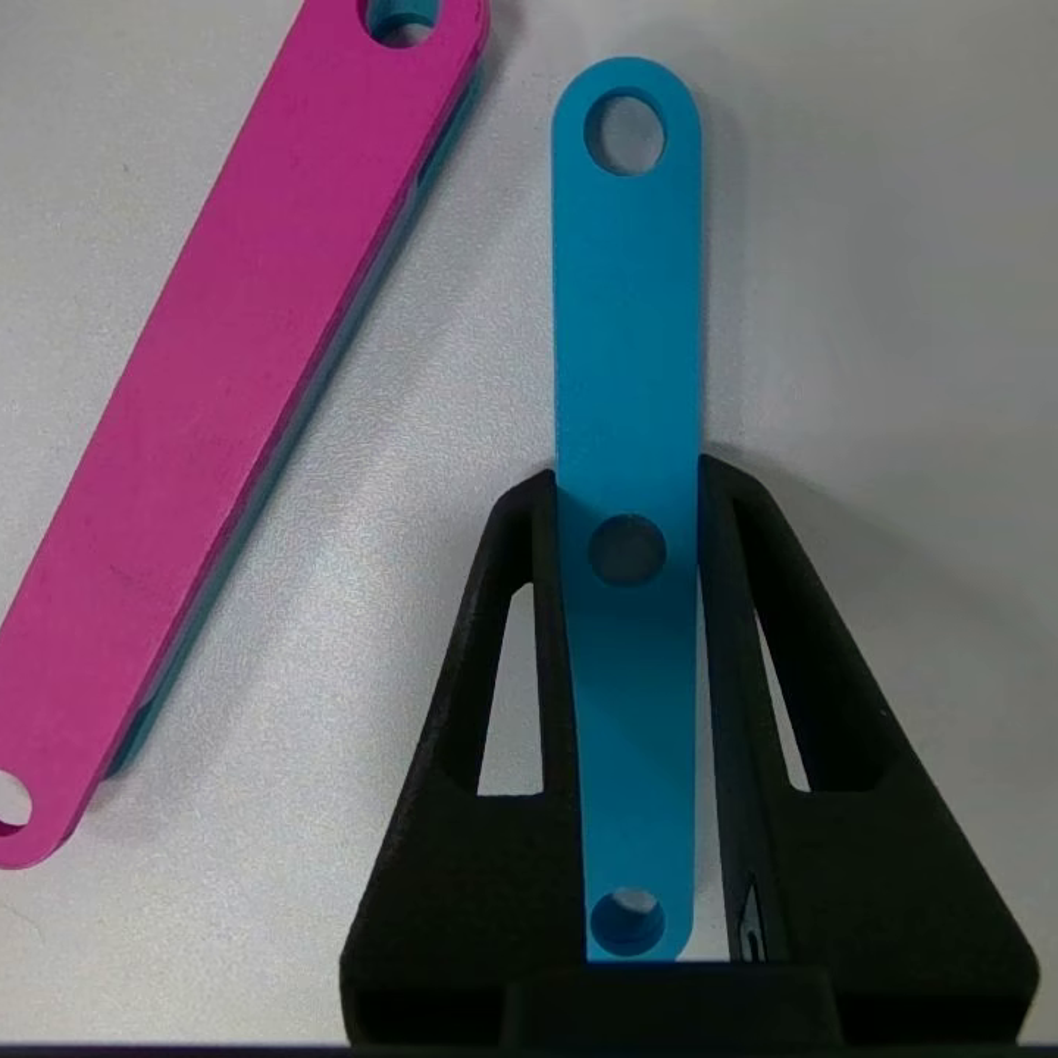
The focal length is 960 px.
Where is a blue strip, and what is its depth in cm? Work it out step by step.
Pixel: (626, 369)
Opposite edges: (557, 508), (697, 508)
Size in pixels = 697 − 557 = 140 px
Actual size ≈ 1.8 cm
Depth = focal length × actual size ÷ size in pixels = 960 × 1.8 ÷ 140 = 12.3 cm
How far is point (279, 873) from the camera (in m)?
0.137
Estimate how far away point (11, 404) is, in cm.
12.7
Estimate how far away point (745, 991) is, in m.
0.062
